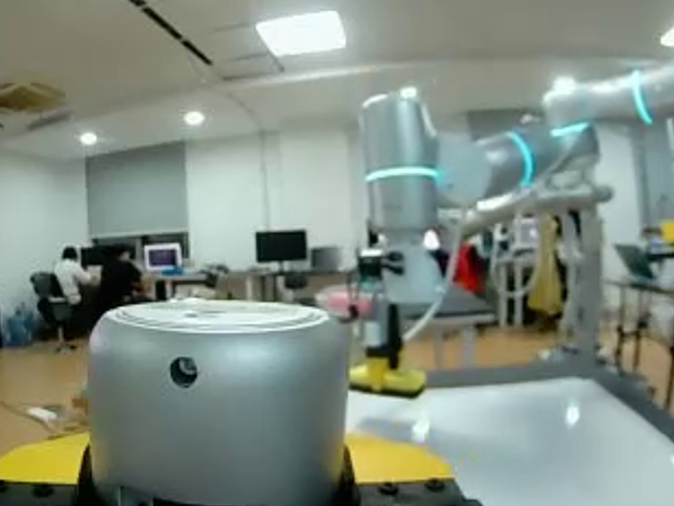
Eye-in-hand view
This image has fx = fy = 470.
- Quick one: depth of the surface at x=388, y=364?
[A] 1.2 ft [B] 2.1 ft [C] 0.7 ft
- B
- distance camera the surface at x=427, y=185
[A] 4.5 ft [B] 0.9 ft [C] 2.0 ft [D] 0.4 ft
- C
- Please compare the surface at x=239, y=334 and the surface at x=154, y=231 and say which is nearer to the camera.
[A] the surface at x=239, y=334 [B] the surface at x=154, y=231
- A
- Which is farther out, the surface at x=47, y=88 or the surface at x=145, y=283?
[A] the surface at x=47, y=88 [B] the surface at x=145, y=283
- B
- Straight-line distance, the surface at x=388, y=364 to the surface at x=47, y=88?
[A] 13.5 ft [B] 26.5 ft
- A
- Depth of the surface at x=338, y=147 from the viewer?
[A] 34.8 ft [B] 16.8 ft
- B
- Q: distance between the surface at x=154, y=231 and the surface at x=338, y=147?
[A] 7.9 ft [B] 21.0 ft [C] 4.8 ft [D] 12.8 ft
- A
